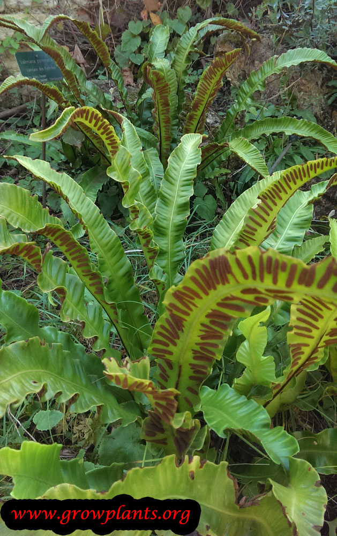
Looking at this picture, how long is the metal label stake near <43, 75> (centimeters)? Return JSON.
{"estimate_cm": 31.5}
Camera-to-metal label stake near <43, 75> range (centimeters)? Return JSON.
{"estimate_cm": 103.8}
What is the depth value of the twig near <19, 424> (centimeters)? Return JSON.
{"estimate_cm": 84.0}
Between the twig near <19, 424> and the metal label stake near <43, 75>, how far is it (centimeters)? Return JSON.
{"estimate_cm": 67.6}
